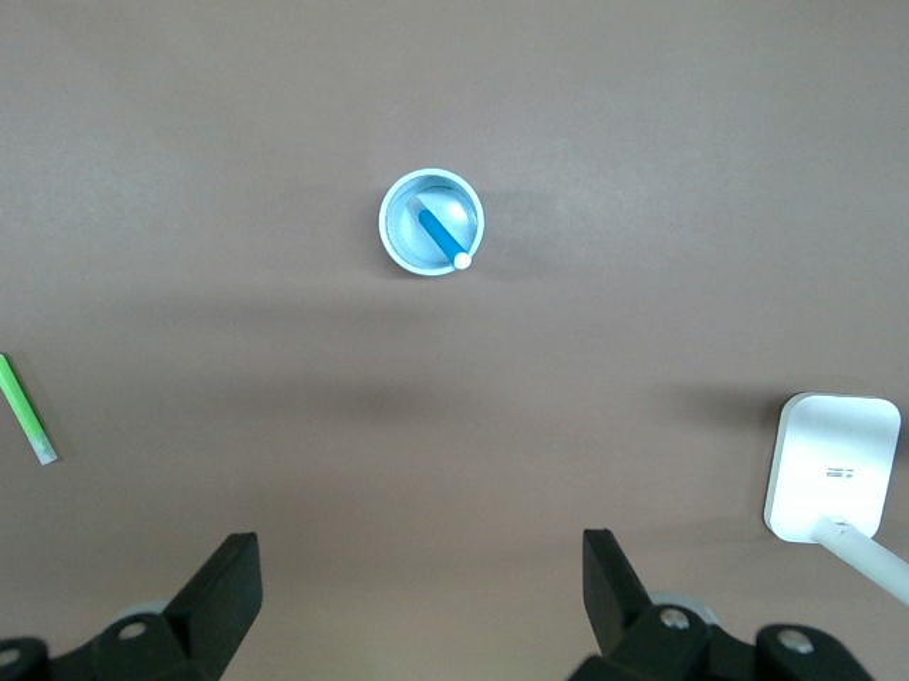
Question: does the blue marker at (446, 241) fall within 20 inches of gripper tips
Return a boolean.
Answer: True

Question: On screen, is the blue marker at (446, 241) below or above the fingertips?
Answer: Above

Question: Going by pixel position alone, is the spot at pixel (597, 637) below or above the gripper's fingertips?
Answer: Below

